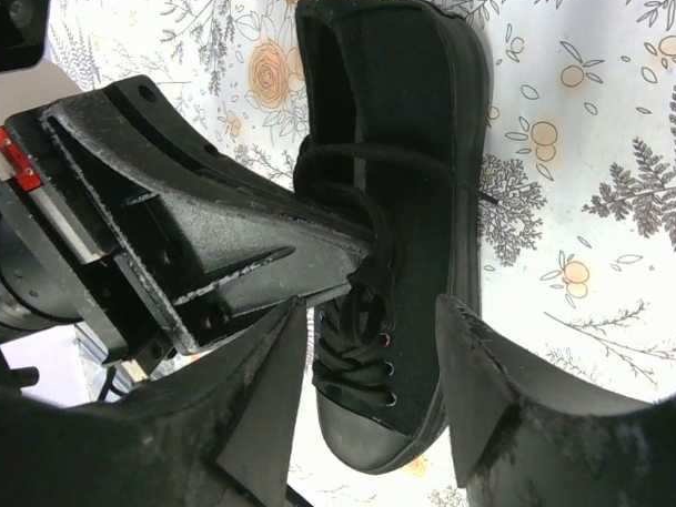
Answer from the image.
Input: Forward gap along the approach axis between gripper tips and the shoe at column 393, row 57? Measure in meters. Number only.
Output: 0.084
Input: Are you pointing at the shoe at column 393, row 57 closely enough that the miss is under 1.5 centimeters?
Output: nope
